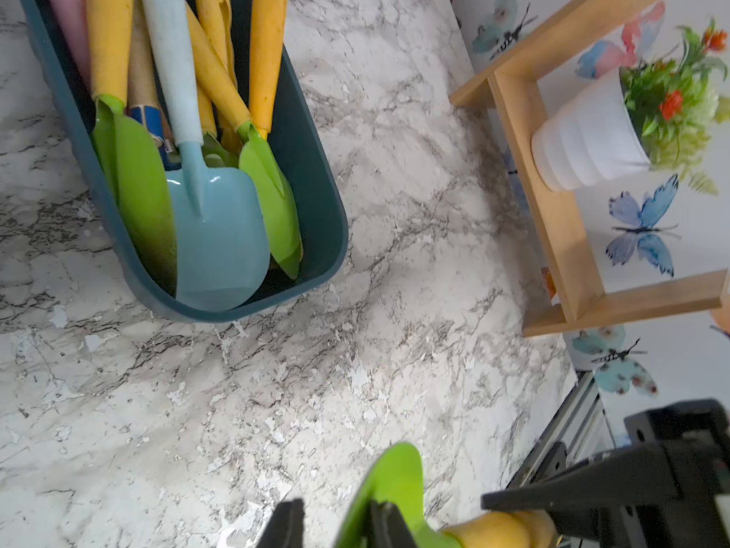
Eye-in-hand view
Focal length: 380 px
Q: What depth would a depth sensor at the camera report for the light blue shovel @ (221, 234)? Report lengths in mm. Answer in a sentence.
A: The z-distance from the camera to the light blue shovel @ (221, 234) is 245 mm.
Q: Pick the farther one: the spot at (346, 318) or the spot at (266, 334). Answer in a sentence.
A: Ranking the spot at (346, 318) and the spot at (266, 334) by depth, the farther comes out as the spot at (346, 318).
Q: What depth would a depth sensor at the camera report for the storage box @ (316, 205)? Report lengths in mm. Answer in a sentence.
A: Relative to the camera, the storage box @ (316, 205) sits at a depth of 318 mm.
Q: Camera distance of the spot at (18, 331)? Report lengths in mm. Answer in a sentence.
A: The spot at (18, 331) appears at a camera distance of 198 mm.
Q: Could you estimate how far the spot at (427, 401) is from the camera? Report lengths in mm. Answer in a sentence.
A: Looking through the camera, the spot at (427, 401) is about 424 mm away.
